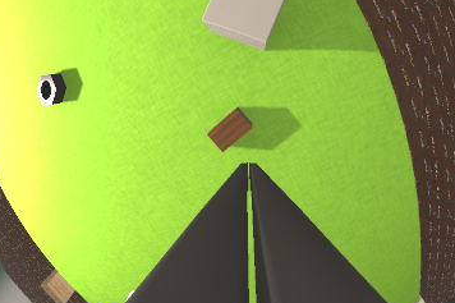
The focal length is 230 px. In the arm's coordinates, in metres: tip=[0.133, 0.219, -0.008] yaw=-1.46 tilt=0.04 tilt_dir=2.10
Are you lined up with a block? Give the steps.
Block: pixel (230, 129)
Where the gripper would land: (251, 136)
Offset right in the image: about -0.019 m
Offset up in the image: about 0.012 m
Image right, in the arm's axes = (cos(yaw), sin(yaw)) = (cos(-1.46), sin(-1.46)) = (0.111, -0.994)
Image up, in the arm's axes = (-sin(yaw), cos(yaw)) = (0.994, 0.111)
Move = offset right * image right + offset up * image up = -0.019 * (0.111, -0.994) + 0.012 * (0.994, 0.111) = (0.010, 0.020) m
Target = tip + move = (0.133, 0.219) + (0.010, 0.020) = (0.143, 0.239) m
Distance to move = sqrt(0.010^2 + 0.020^2) = 0.022 m
Lined up (within 0.02 m)? 0.022 >= 0.02, so no
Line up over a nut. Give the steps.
Nut: pixel (56, 88)
Where the gripper would land: (251, 136)
Offset right in the image: about -0.233 m
Offset up in the image: about 0.069 m
Image right, in the arm's axes = (cos(yaw), sin(yaw)) = (cos(-1.46), sin(-1.46)) = (0.111, -0.994)
Image up, in the arm's axes = (-sin(yaw), cos(yaw)) = (0.994, 0.111)
Move = offset right * image right + offset up * image up = -0.233 * (0.111, -0.994) + 0.069 * (0.994, 0.111) = (0.043, 0.239) m
Target = tip + move = (0.133, 0.219) + (0.043, 0.239) = (0.176, 0.458) m
Distance to move = sqrt(0.043^2 + 0.239^2) = 0.243 m
Lined up already (within 0.02 m)? 0.243 >= 0.02, so no
